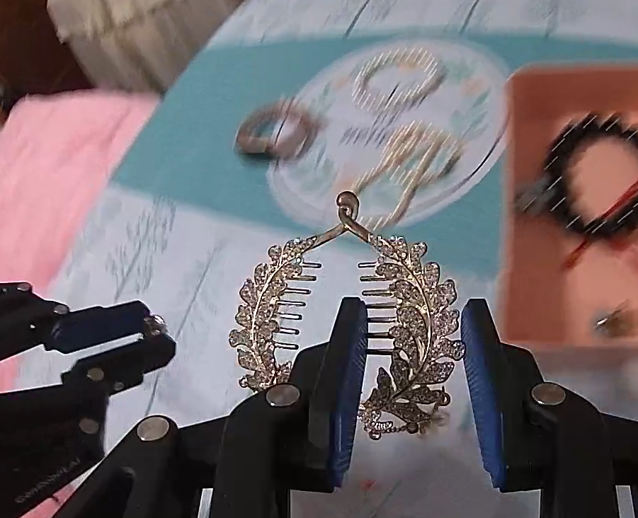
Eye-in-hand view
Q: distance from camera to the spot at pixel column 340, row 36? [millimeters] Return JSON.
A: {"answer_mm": 408}
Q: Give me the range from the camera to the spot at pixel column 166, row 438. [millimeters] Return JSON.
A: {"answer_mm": 75}
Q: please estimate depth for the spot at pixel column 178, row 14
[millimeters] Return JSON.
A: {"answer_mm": 1268}
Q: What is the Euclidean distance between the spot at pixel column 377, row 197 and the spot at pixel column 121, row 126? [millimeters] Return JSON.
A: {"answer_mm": 748}
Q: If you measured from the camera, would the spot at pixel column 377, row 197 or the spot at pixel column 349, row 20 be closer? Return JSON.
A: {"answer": "spot at pixel column 377, row 197"}
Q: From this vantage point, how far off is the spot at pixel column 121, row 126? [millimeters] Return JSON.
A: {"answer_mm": 826}
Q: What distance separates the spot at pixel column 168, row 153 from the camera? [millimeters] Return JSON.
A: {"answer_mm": 436}
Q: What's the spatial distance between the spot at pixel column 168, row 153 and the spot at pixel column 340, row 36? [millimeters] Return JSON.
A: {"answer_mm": 218}
